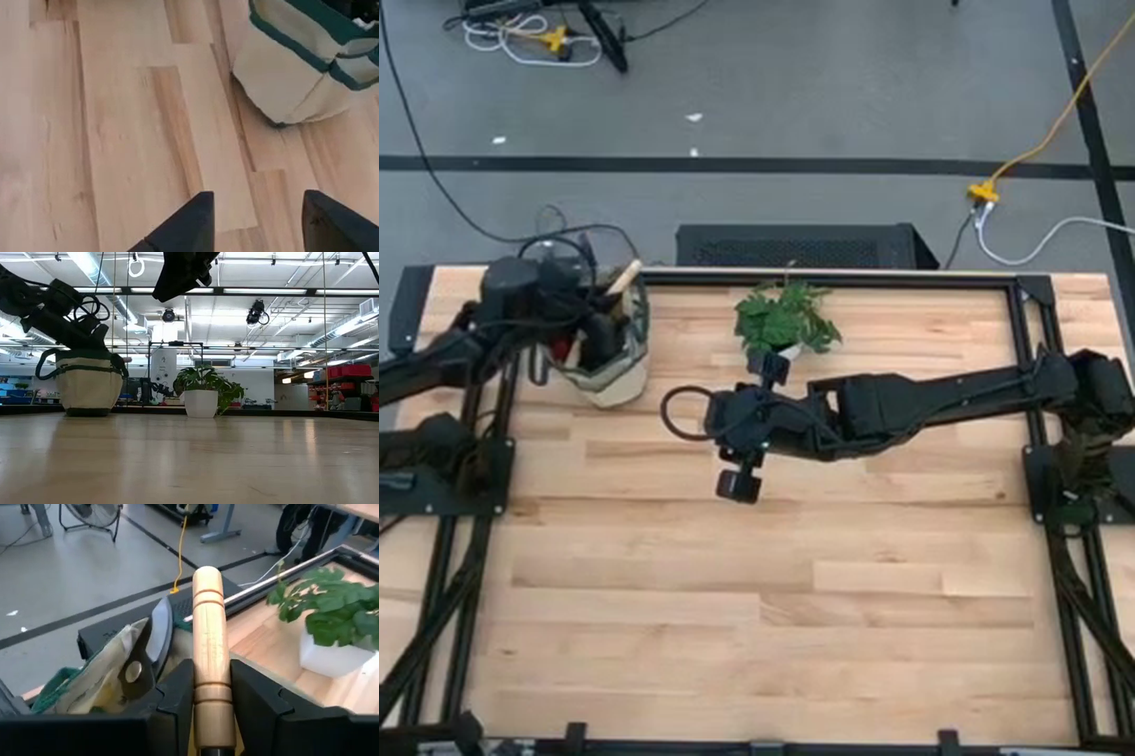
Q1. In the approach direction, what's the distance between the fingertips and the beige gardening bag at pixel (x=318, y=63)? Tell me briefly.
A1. Around 206 mm to go.

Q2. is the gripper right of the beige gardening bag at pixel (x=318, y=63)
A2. No

